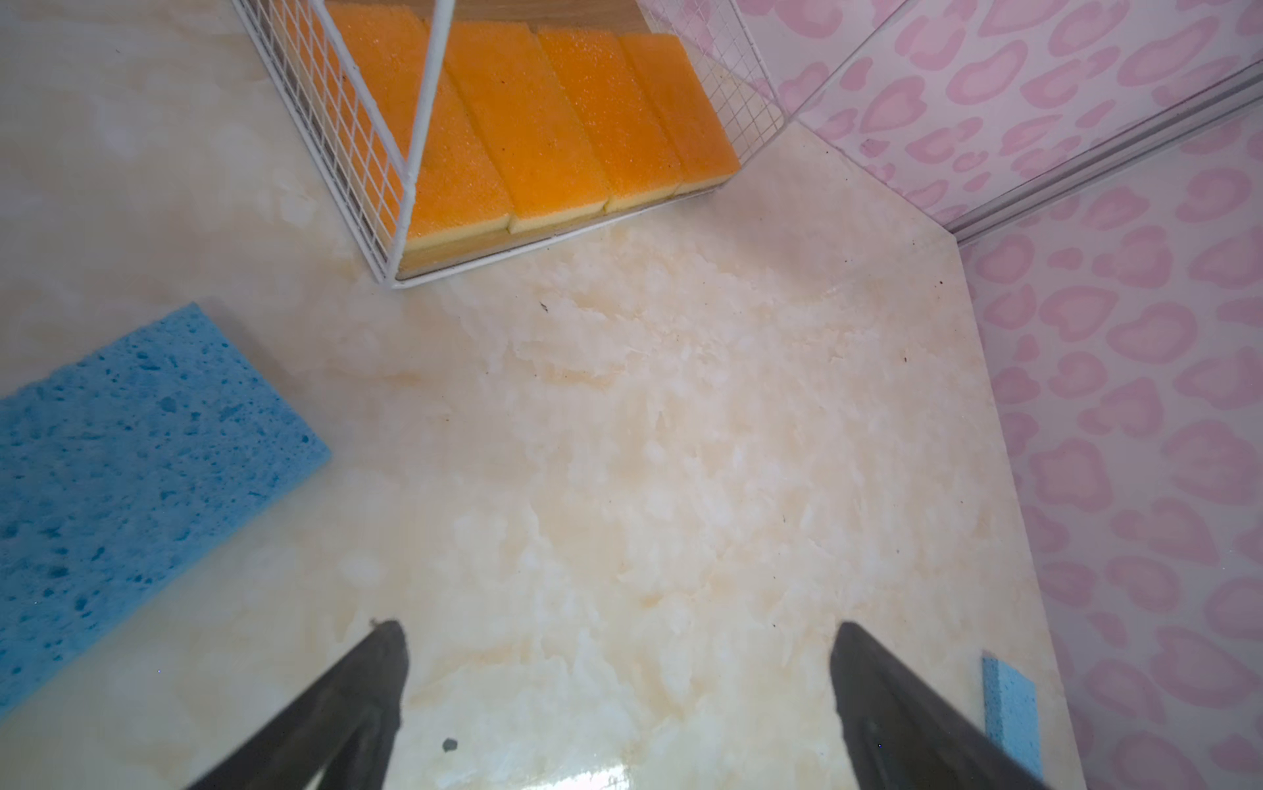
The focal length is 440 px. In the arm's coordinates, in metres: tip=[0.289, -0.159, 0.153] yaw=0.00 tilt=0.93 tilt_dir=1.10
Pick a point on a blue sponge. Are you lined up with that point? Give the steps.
Blue sponge: at (151, 446)
Going straight down, the gripper lands at: (451, 600)
Offset right in the picture ~ -0.115 m
Offset up in the picture ~ 0.055 m
Picture right, in the arm's axes = (cos(yaw), sin(yaw)) = (cos(0.00), sin(0.00)) = (1.000, 0.000)
Picture up, in the arm's axes = (-sin(yaw), cos(yaw)) = (0.000, 1.000)
Move = offset right * picture right + offset up * picture up = -0.115 * (1.000, 0.000) + 0.055 * (0.000, 1.000) = (-0.115, 0.055) m
Goal = tip + move = (0.289, -0.159) + (-0.115, 0.055) = (0.174, -0.104) m
Length of the move = sqrt((-0.115)**2 + 0.055**2) = 0.127 m
Lined up (within 0.02 m)? 0.127 >= 0.02, so no
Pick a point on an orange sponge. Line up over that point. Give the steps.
Orange sponge: at (633, 149)
Going straight down, the gripper lands at: (451, 600)
Offset right in the picture ~ 0.084 m
Offset up in the picture ~ 0.267 m
Picture right, in the arm's axes = (cos(yaw), sin(yaw)) = (cos(0.00), sin(0.00)) = (1.000, 0.000)
Picture up, in the arm's axes = (-sin(yaw), cos(yaw)) = (0.000, 1.000)
Move = offset right * picture right + offset up * picture up = 0.084 * (1.000, 0.000) + 0.267 * (0.000, 1.000) = (0.084, 0.267) m
Goal = tip + move = (0.289, -0.159) + (0.084, 0.267) = (0.373, 0.108) m
Length of the move = sqrt(0.084**2 + 0.267**2) = 0.280 m
Lined up to begin with (within 0.02 m)? 0.280 >= 0.02, so no
